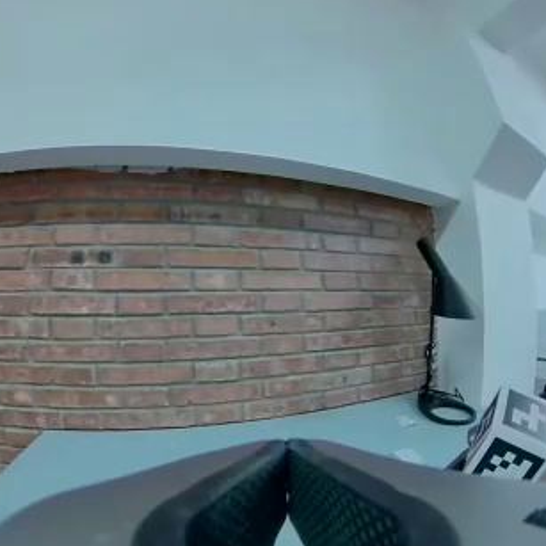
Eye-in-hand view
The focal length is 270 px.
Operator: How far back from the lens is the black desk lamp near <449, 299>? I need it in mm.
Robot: 654 mm
